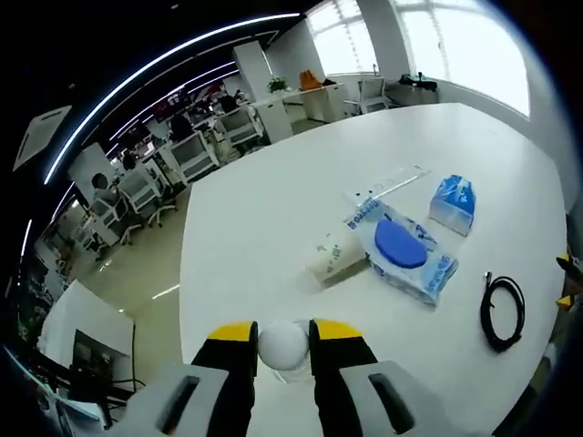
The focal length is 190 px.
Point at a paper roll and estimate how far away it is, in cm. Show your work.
Pixel: (341, 250)
Opposite edges: (307, 267), (358, 238)
Apparent size = sqrt((358 - 307)^2 + (267 - 238)^2) = 59 px
Physical size ≈ 8.9 cm
Depth = focal length * physical size / apparent size = 190 * 8.9 / 59 = 28.7 cm
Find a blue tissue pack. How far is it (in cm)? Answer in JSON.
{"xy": [425, 272], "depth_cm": 24.8}
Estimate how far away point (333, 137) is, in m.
0.72
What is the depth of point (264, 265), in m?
0.38
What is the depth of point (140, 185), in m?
2.28
